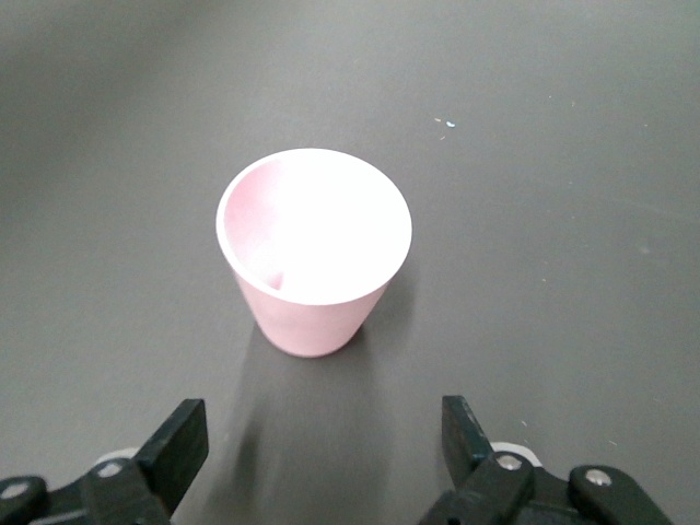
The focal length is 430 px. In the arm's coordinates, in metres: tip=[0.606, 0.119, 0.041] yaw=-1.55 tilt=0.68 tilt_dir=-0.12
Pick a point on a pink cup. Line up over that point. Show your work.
Pink cup: at (314, 223)
Spot straight below the gripper: (323, 445)
Gap right in the picture ≈ -0.008 m
Gap up in the picture ≈ 0.095 m
Picture right, in the arm's axes = (cos(yaw), sin(yaw)) = (cos(-1.55), sin(-1.55)) = (0.021, -1.000)
Picture up, in the arm's axes = (-sin(yaw), cos(yaw)) = (1.000, 0.021)
Move = gap right × picture right + gap up × picture up = -0.008 × (0.021, -1.000) + 0.095 × (1.000, 0.021) = (0.095, 0.010) m
Target = tip + move = (0.606, 0.119) + (0.095, 0.010) = (0.701, 0.129) m
Distance to move = √(0.095² + 0.010²) = 0.096 m
Lined up to begin with (within 0.02 m)? 0.096 ≥ 0.02, so no
